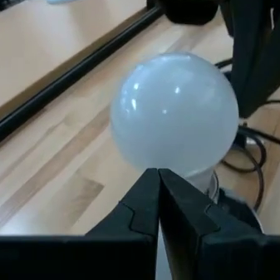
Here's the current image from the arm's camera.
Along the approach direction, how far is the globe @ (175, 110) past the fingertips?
approximately 0.8 cm
